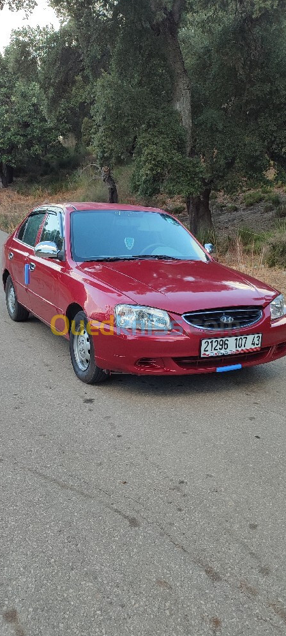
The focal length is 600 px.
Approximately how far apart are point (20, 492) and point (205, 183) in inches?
740

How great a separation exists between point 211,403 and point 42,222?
3274 millimetres

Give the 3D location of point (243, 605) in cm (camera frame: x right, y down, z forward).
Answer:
(41, 117, 242)

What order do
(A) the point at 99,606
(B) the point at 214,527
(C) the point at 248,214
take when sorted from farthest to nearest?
(C) the point at 248,214 > (B) the point at 214,527 > (A) the point at 99,606

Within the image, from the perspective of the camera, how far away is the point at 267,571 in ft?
8.71

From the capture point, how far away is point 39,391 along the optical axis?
199 inches

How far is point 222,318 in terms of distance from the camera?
15.7ft

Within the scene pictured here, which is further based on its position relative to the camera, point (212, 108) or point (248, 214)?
point (248, 214)

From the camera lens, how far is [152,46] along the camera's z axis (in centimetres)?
1917

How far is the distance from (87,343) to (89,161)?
39.9 metres

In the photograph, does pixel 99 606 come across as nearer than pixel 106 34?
Yes

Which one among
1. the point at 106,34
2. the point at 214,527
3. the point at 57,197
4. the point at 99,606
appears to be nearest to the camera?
the point at 99,606

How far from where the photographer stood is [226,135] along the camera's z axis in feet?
65.3

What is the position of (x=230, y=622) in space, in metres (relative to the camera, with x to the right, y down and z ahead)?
(0.34, 1.19, 2.33)

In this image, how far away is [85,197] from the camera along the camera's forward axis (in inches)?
1256

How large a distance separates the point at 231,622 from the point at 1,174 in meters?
44.4

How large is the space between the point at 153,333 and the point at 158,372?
32 cm

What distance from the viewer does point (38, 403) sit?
4.78 metres

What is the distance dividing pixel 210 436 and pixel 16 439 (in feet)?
4.36

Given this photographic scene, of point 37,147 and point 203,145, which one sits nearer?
point 203,145

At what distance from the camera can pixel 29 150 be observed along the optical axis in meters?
41.6

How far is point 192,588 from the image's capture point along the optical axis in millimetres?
2524

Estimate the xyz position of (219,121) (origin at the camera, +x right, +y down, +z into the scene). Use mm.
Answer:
(2555, -6529, 20008)
